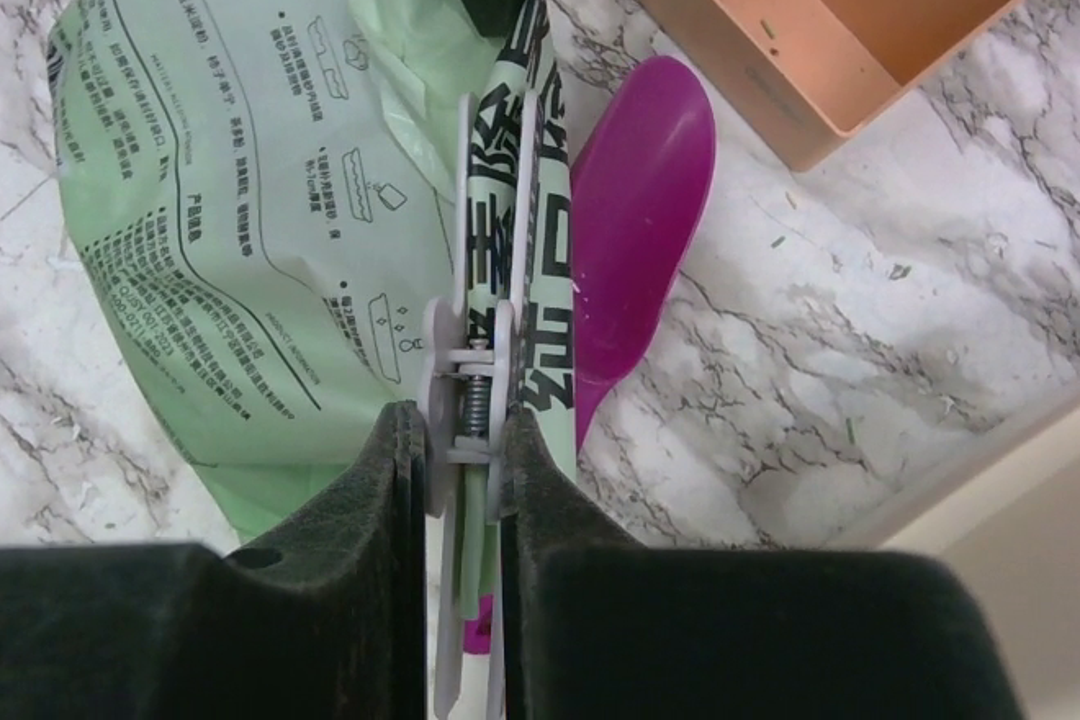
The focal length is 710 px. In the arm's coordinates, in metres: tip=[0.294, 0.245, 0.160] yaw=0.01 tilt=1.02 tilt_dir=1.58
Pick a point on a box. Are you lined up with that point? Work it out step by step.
Box: pixel (815, 20)
Spot straight below the gripper: (470, 421)
Offset right in the image ≈ 0.146 m
Offset up in the image ≈ 0.175 m
Image right, in the arm's axes = (cos(yaw), sin(yaw)) = (cos(0.01), sin(0.01)) = (1.000, 0.010)
Image up, in the arm's axes = (-sin(yaw), cos(yaw)) = (-0.010, 1.000)
Move = offset right × image right + offset up × image up = 0.146 × (1.000, 0.010) + 0.175 × (-0.010, 1.000) = (0.144, 0.176) m
Goal = tip + move = (0.294, 0.245) + (0.144, 0.176) = (0.438, 0.421) m
Distance to move = √(0.144² + 0.176²) = 0.227 m
Lined up (within 0.02 m)? 0.227 ≥ 0.02, so no
